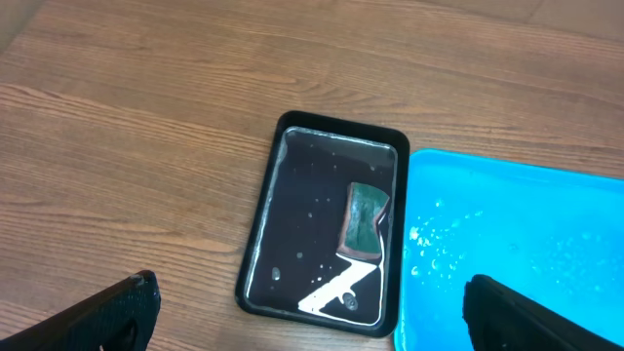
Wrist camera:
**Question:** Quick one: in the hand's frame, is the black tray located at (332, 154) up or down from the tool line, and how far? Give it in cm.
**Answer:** 10.1 cm down

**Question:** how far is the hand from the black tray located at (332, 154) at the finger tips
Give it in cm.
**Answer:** 37.0 cm

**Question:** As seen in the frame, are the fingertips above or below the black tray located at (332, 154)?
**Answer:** below

